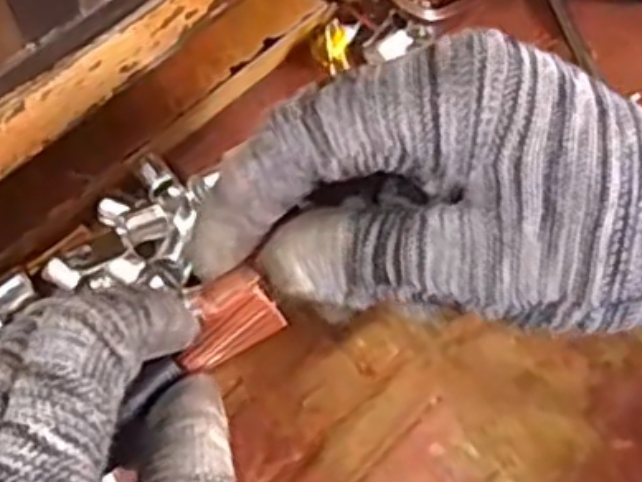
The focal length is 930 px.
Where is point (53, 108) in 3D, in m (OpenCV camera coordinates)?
(-0.069, -0.034, 0.235)

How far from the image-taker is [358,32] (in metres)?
0.320

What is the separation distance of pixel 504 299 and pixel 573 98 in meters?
0.047

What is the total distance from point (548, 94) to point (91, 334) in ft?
0.353

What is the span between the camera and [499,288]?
0.691ft

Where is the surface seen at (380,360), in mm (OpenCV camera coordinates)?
(18, 36, 295)

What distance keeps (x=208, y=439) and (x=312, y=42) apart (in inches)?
6.48

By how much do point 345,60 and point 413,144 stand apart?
0.119 meters

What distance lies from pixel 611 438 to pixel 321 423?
87 mm

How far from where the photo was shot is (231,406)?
289 millimetres

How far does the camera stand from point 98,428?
175 mm

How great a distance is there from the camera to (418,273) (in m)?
0.217

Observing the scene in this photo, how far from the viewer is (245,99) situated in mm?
320

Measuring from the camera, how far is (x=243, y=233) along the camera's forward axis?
22.2 cm

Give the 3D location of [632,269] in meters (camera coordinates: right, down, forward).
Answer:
(0.066, 0.006, 0.204)

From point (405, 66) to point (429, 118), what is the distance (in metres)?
0.014

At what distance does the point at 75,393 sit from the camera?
0.567ft

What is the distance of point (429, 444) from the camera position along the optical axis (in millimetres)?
287
